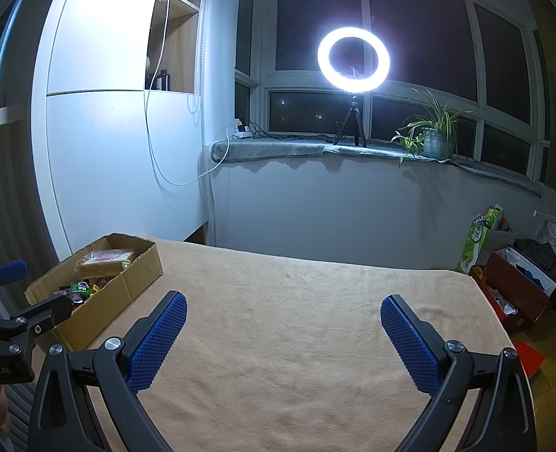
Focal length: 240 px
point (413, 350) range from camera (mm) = 69
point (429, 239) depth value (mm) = 801
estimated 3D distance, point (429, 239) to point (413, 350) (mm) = 918
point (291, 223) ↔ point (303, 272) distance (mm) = 477
